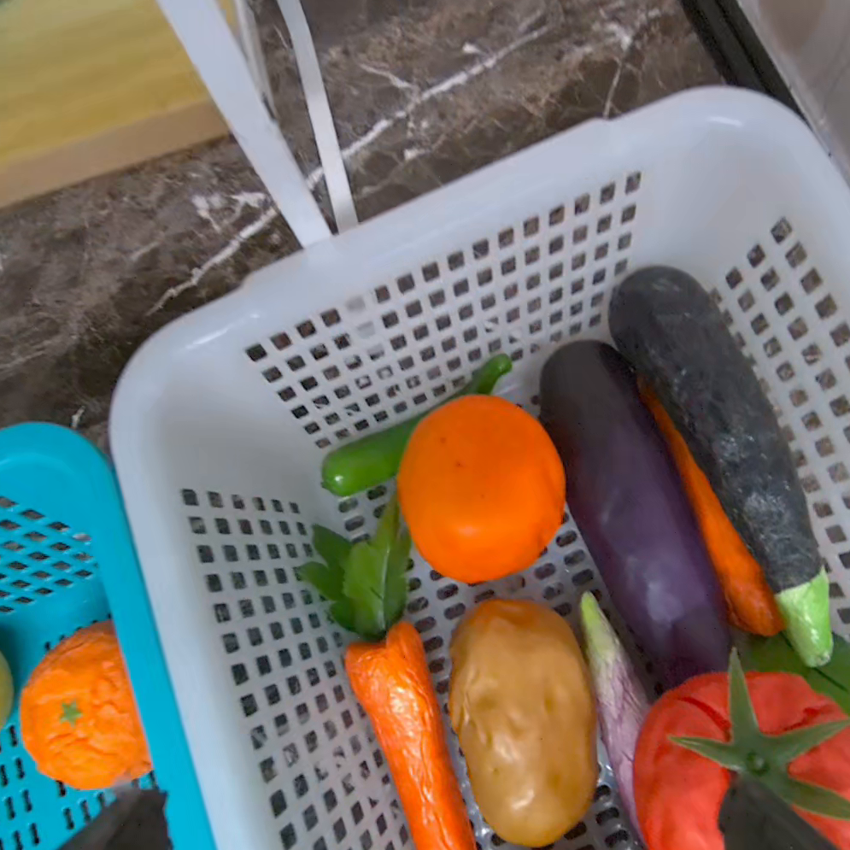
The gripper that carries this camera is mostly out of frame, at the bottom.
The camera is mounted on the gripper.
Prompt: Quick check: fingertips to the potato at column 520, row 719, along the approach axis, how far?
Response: It's 94 millimeters.

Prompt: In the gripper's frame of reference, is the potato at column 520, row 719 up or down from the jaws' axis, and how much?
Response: It's 82 millimeters down.

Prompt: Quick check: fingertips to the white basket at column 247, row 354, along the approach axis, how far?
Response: It's 156 millimeters.

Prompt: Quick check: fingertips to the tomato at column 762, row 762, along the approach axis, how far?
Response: It's 60 millimeters.

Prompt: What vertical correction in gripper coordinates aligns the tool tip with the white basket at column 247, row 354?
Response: It's 33 millimeters up in the gripper's frame.

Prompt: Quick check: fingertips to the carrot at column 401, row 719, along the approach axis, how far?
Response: It's 112 millimeters.

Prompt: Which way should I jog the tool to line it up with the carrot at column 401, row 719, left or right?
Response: Pretty sure it's left.

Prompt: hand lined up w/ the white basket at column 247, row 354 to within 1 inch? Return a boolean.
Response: false

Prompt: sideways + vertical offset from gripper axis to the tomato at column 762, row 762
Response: Shift 100 millimeters right and 63 millimeters down.

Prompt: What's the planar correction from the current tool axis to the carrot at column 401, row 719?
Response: Shift 16 millimeters left and 100 millimeters down.

